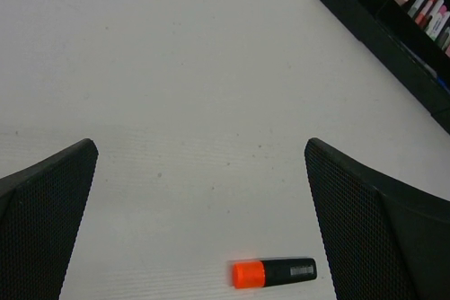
Input: distance gripper fingertips→the orange-ended highlighter near (255, 274)?
Output: Around 28.1 cm.
